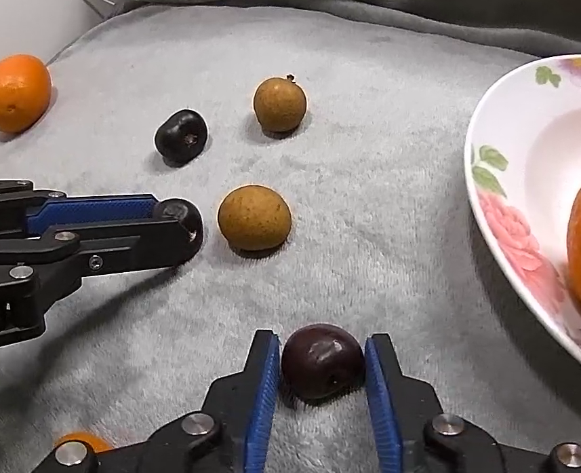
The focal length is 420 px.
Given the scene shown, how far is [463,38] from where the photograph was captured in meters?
0.239

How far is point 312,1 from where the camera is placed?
29.5 centimetres

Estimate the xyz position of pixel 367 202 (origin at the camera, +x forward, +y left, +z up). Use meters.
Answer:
(0.164, -0.030, 0.014)

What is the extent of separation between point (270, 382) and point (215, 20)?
1.030 feet

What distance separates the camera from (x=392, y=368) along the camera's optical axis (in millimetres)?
100

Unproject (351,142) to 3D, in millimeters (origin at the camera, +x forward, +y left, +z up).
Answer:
(188, -28, 44)

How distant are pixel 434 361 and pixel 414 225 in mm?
54

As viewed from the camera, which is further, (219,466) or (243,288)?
(243,288)

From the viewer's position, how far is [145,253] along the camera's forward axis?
146 millimetres

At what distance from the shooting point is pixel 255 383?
95 millimetres

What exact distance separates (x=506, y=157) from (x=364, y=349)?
0.086 m

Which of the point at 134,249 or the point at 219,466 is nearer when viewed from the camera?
the point at 219,466

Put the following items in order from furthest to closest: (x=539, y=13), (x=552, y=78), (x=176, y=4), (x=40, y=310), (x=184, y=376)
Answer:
(x=176, y=4) > (x=539, y=13) > (x=552, y=78) > (x=184, y=376) > (x=40, y=310)

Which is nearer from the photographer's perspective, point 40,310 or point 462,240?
point 40,310

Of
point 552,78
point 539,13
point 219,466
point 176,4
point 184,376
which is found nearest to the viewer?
point 219,466

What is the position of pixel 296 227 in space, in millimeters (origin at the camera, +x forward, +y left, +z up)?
(163, -2, 3)

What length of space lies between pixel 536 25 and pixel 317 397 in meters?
0.254

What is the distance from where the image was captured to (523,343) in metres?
0.114

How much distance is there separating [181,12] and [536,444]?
16.51 inches

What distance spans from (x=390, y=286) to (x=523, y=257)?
0.153 feet

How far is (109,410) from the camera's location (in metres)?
0.127

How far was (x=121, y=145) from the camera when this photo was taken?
0.748 ft

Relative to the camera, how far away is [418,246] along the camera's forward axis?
0.479ft
